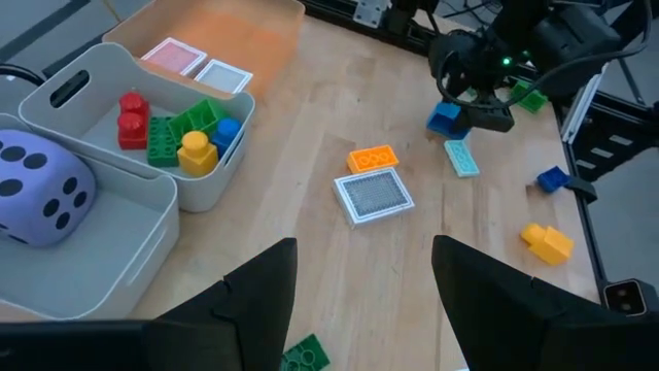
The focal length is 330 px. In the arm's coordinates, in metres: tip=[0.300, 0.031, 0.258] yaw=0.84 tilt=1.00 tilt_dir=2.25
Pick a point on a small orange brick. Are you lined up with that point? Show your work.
Small orange brick: pixel (367, 160)
Spot straight below the gripper: (278, 367)
Offset right in the image ≈ 0.092 m
Offset up in the image ≈ 0.251 m
Image right, in the arm's axes = (cos(yaw), sin(yaw)) = (cos(0.84), sin(0.84)) = (0.667, 0.745)
Image up, in the arm's axes = (-sin(yaw), cos(yaw)) = (-0.745, 0.667)
Move = offset right × image right + offset up × image up = 0.092 × (0.667, 0.745) + 0.251 × (-0.745, 0.667) = (-0.126, 0.236) m
New position = tip + move = (0.300, 0.031) + (-0.126, 0.236) = (0.174, 0.267) m
Length of the move = √((-0.126)² + 0.236²) = 0.268 m
Lined up (within 0.02 m)? 0.268 ≥ 0.02, so no
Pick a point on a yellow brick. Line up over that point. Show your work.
Yellow brick: pixel (198, 153)
Spot straight below the gripper: (278, 367)
Offset right in the image ≈ -0.113 m
Offset up in the image ≈ 0.198 m
Image right, in the arm's axes = (cos(yaw), sin(yaw)) = (cos(0.84), sin(0.84)) = (0.667, 0.745)
Image up, in the arm's axes = (-sin(yaw), cos(yaw)) = (-0.745, 0.667)
Move = offset right × image right + offset up × image up = -0.113 × (0.667, 0.745) + 0.198 × (-0.745, 0.667) = (-0.223, 0.048) m
New position = tip + move = (0.300, 0.031) + (-0.223, 0.048) = (0.077, 0.079) m
Length of the move = √((-0.223)² + 0.048²) = 0.228 m
Lined up before moving (within 0.02 m)? 0.228 ≥ 0.02, so no
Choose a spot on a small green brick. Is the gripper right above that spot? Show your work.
Small green brick: pixel (161, 144)
Spot straight below the gripper: (278, 367)
Offset right in the image ≈ -0.165 m
Offset up in the image ≈ 0.226 m
Image right, in the arm's axes = (cos(yaw), sin(yaw)) = (cos(0.84), sin(0.84)) = (0.667, 0.745)
Image up, in the arm's axes = (-sin(yaw), cos(yaw)) = (-0.745, 0.667)
Move = offset right × image right + offset up × image up = -0.165 × (0.667, 0.745) + 0.226 × (-0.745, 0.667) = (-0.278, 0.028) m
New position = tip + move = (0.300, 0.031) + (-0.278, 0.028) = (0.022, 0.059) m
Length of the move = √((-0.278)² + 0.028²) = 0.279 m
Lined up (within 0.02 m)? 0.279 ≥ 0.02, so no
